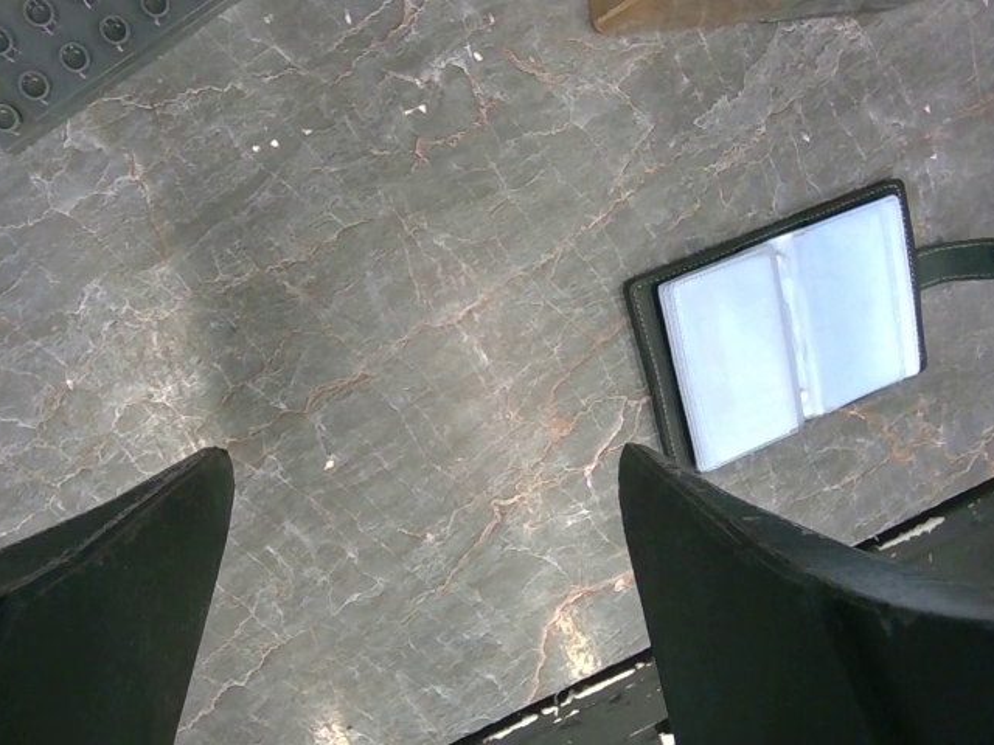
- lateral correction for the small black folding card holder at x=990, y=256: right
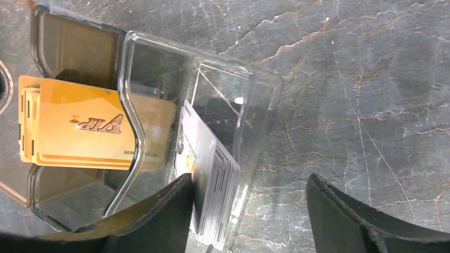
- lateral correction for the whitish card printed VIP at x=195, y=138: left
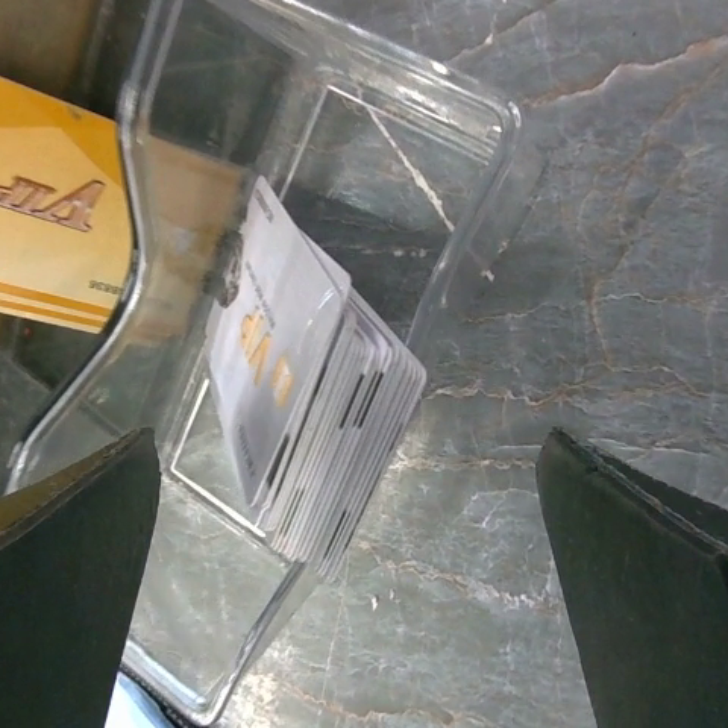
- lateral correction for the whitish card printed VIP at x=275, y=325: left
